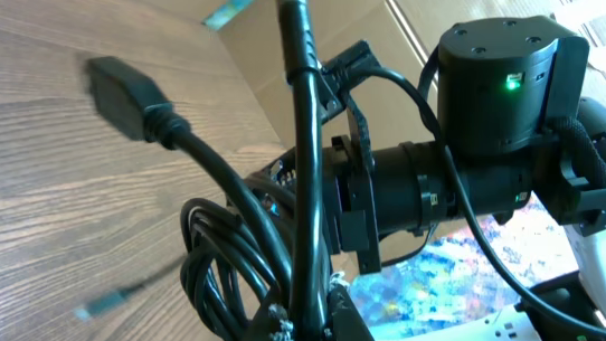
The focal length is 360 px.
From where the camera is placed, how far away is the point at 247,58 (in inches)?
41.15

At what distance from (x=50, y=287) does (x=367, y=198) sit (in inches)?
13.51

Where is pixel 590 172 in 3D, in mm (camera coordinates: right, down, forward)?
(166, 1, 201)

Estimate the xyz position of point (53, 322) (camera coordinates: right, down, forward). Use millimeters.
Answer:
(-237, 144, 351)

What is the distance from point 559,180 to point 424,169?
0.260 ft

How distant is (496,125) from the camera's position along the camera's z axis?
0.648ft

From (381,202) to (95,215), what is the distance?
0.373 metres

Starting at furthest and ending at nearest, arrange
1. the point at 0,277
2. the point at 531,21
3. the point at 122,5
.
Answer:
the point at 122,5
the point at 0,277
the point at 531,21

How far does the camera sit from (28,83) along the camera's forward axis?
460 mm

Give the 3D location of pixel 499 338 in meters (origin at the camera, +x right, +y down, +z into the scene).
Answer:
(0.210, 0.179, 0.378)

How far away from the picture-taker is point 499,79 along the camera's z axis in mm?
181

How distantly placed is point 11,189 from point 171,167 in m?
0.238

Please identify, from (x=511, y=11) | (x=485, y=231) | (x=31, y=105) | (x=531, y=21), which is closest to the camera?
(x=531, y=21)

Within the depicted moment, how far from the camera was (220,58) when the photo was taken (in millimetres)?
989

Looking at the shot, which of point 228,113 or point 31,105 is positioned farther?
point 228,113

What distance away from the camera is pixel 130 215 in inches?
19.13

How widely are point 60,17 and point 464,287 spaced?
105.0 cm

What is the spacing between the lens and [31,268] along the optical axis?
1.180ft

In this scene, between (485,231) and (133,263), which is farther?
(485,231)

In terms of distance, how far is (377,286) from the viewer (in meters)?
1.037

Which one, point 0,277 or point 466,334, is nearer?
point 0,277

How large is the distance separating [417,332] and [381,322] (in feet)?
0.336

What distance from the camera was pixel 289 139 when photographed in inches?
40.81
